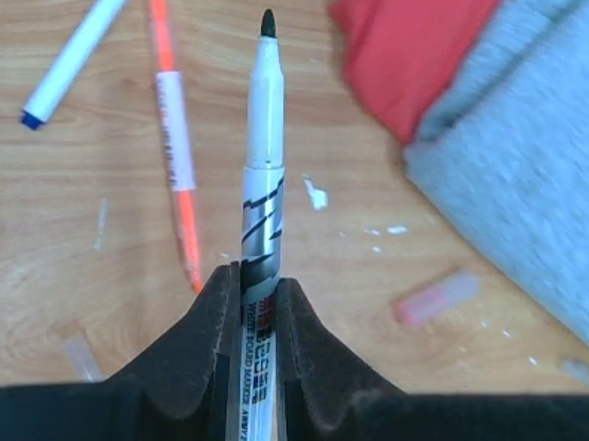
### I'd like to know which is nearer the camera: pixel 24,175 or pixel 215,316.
pixel 215,316

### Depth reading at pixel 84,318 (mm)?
237

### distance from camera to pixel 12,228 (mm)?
227

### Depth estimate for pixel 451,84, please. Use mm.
253

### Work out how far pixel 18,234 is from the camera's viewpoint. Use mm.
228

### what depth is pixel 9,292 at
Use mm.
228

